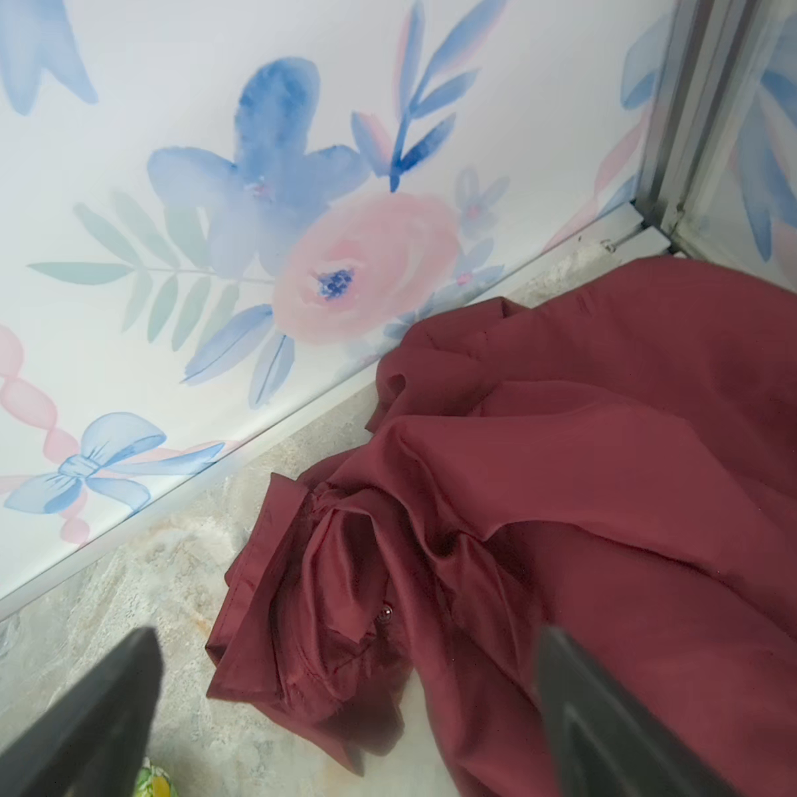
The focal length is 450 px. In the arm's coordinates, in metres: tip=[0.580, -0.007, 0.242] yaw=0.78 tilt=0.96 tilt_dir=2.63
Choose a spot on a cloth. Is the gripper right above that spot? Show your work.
Cloth: pixel (644, 466)
Spot straight below the gripper: (463, 634)
Offset right in the image ≈ 0.094 m
Offset up in the image ≈ 0.062 m
Image right, in the arm's axes = (cos(yaw), sin(yaw)) = (cos(0.78), sin(0.78)) = (0.711, 0.703)
Image up, in the arm's axes = (-sin(yaw), cos(yaw)) = (-0.703, 0.711)
Move = offset right * image right + offset up * image up = 0.094 * (0.711, 0.703) + 0.062 * (-0.703, 0.711) = (0.023, 0.110) m
New position = tip + move = (0.580, -0.007) + (0.023, 0.110) = (0.603, 0.103) m
Length of the move = sqrt(0.023^2 + 0.110^2) = 0.112 m
Lined up (within 0.02 m)? 0.112 >= 0.02, so no
